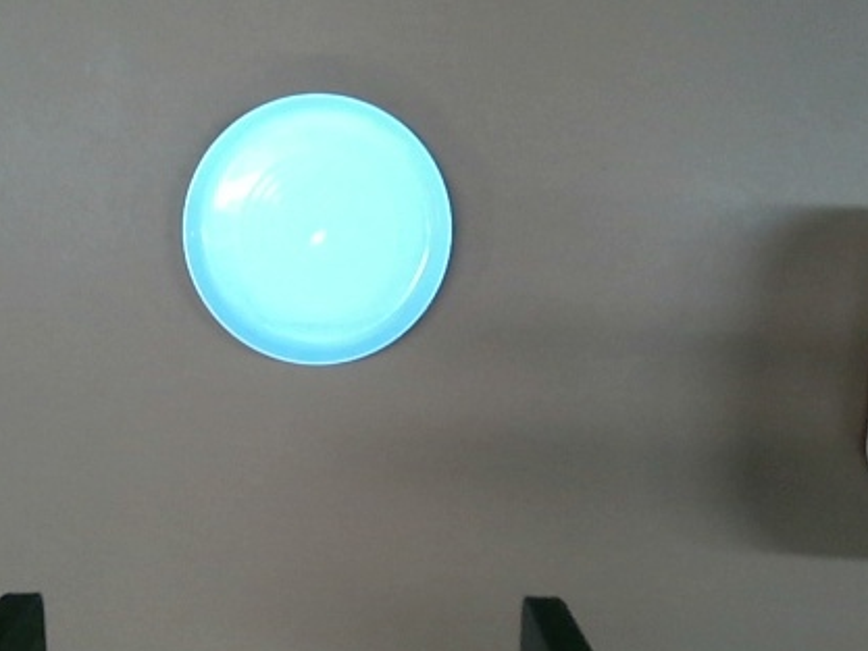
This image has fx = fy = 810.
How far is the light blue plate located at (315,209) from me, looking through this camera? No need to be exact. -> 56 cm
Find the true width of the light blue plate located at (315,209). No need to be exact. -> 18 cm
